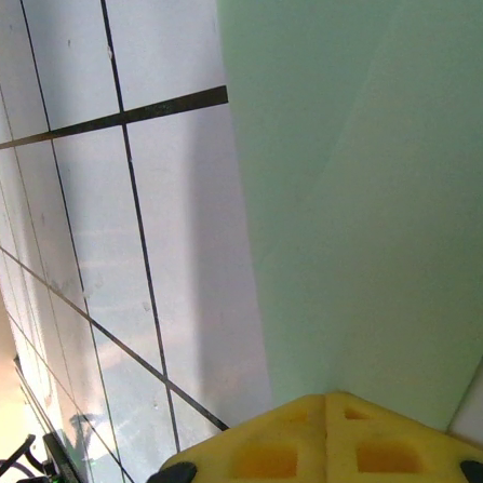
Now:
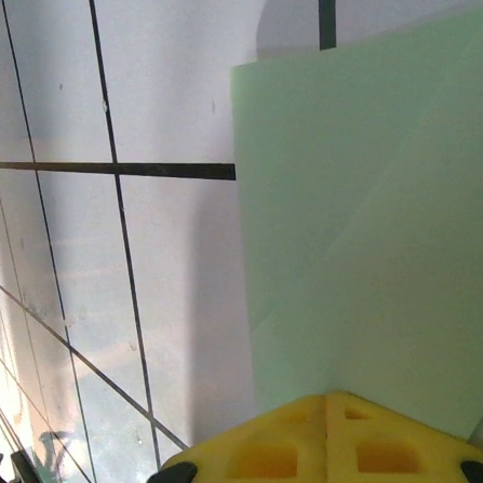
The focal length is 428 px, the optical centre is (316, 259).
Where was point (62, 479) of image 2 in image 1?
[90, 460]
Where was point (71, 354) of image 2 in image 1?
[92, 327]
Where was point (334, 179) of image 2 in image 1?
[342, 73]
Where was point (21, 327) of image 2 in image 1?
[46, 308]
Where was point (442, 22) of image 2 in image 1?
out of view
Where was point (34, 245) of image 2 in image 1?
[53, 219]
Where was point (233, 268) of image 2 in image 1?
[240, 200]
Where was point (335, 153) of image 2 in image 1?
[343, 41]
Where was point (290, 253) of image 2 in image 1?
[297, 170]
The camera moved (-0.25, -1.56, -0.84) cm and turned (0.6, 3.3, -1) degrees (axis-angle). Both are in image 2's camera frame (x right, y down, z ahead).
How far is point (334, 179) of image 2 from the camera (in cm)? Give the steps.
Match in image 1: (342, 73)
Lens distortion: small
Without the rotation = (342, 73) rotated by (-0.6, -3.3, 1) degrees = (320, 79)
Shift in y = 79 - 179 = -100 px
Pixels from centre = 79 - 259 = -180 px
Depth = (focal length * move down - pixels from centre * move ahead) / shift = (428 * (-1.56) - (-180) * (-0.84)) / (-100) = (-667.68 - 151.2) / (-100) = -818.88 / (-100) = 8.2 cm
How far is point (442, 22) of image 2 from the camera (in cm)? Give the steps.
Match in image 1: out of view, so can't triangulate
Depth ≈ 6.1 cm
